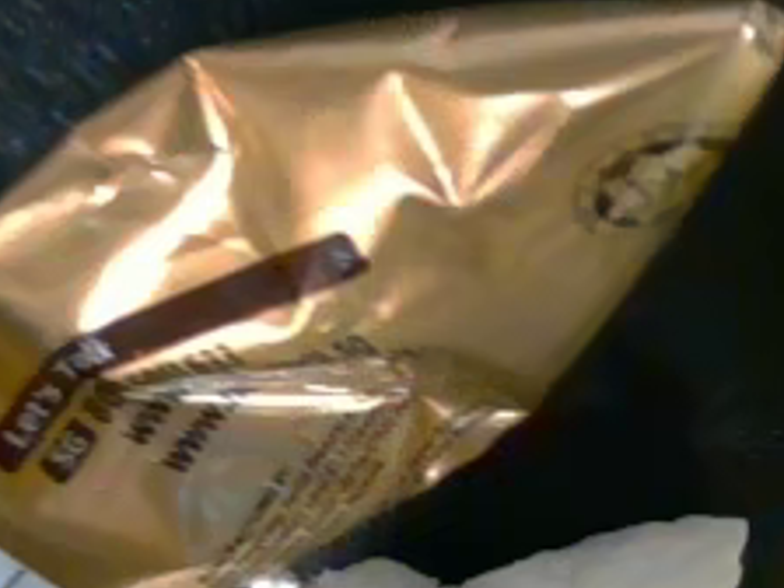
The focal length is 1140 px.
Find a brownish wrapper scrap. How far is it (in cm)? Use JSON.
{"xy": [285, 288], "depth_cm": 7.2}
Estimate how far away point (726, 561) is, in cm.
10.6
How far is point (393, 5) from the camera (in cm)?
9.3
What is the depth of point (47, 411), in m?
0.076
